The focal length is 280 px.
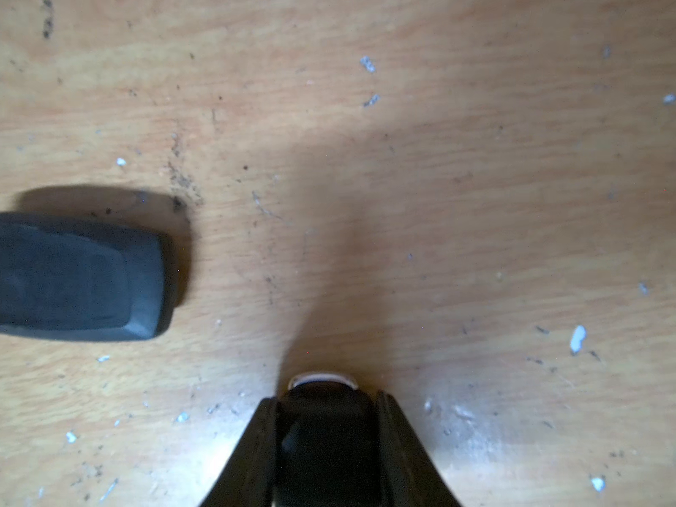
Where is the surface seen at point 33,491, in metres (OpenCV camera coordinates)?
(-0.120, 0.088, 0.104)

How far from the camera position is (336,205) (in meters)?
0.097

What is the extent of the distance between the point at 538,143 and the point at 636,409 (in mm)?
85

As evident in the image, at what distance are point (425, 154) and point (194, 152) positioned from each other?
80 mm

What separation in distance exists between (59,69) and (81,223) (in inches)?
2.36

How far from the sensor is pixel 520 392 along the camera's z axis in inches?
3.86

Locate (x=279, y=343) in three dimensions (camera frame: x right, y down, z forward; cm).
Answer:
(-2.1, 3.0, 9.9)

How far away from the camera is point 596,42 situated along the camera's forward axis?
3.67 inches

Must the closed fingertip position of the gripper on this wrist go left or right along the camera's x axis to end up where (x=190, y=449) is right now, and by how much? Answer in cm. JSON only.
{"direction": "left", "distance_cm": 4.8}

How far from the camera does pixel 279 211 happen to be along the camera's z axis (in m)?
0.097

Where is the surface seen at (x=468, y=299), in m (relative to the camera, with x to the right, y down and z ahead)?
(0.043, 0.014, 0.097)

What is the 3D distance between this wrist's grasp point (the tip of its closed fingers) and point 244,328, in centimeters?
3.7

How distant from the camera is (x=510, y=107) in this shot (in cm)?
9.4

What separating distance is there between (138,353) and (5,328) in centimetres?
4.0

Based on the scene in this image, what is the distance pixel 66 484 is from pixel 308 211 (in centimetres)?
13.7

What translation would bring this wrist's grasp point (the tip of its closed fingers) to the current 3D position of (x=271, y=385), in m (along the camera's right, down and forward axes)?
(-0.018, -0.006, 0.004)

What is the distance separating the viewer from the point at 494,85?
9.4 centimetres

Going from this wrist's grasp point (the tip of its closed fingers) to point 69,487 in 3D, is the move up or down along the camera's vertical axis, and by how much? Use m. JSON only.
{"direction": "down", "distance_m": 0.035}

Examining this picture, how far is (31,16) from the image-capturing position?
0.313 ft

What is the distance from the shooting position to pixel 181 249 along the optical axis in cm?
9.8

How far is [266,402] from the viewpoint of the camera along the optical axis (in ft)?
0.300

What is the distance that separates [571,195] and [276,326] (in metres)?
0.104
